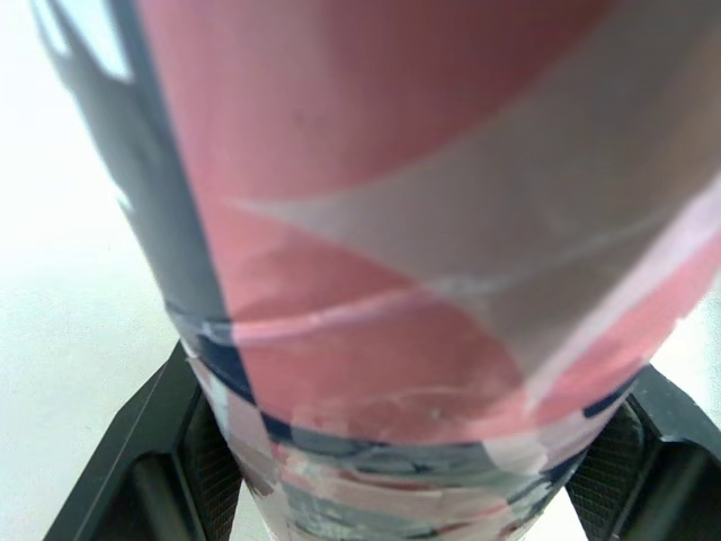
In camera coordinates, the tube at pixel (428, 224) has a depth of 0.043 meters.
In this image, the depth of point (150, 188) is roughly 0.048 meters.
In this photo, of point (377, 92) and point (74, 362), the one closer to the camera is point (377, 92).
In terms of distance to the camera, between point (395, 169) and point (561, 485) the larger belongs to point (561, 485).
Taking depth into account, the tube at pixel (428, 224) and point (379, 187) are 0.006 meters apart.
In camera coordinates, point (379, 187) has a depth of 0.042 meters.
